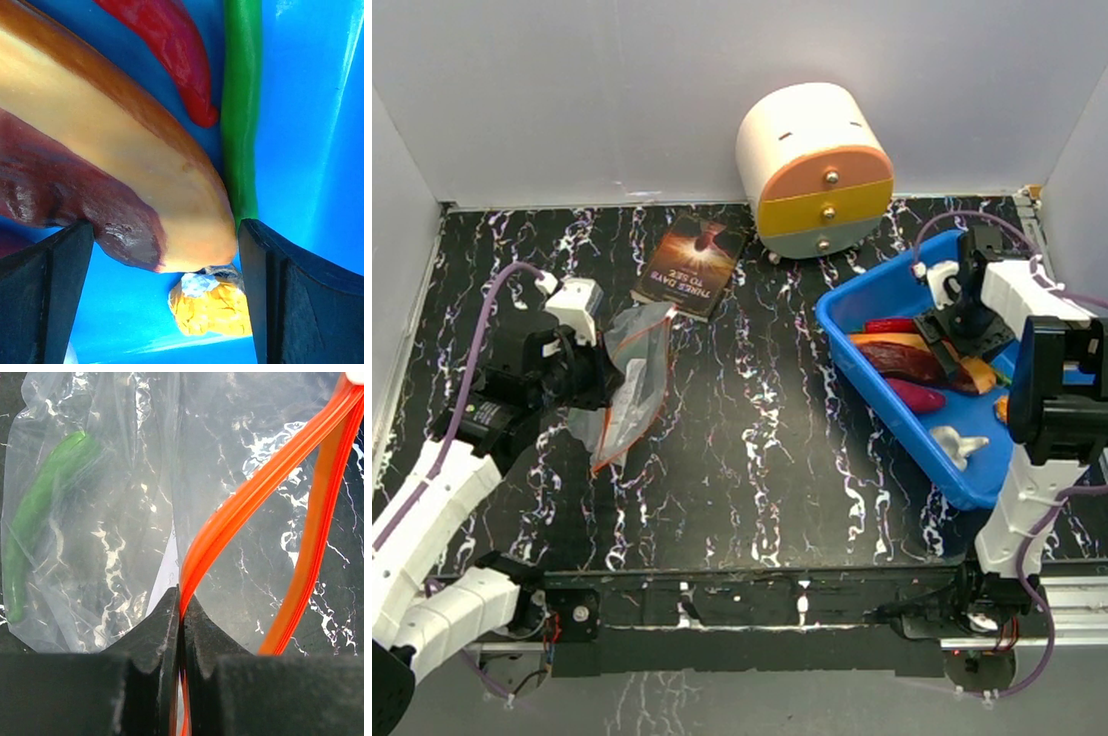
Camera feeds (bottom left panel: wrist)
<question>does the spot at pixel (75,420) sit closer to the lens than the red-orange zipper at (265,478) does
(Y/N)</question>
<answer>N</answer>
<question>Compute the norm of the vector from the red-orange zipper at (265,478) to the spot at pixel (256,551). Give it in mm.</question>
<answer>247 millimetres</answer>
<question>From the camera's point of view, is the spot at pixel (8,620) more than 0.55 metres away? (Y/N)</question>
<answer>N</answer>
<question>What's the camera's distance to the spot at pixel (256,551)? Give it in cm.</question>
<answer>34 centimetres</answer>
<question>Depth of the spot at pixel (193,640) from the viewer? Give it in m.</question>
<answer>0.09 metres</answer>
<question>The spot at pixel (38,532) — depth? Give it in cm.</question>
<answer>29 centimetres</answer>
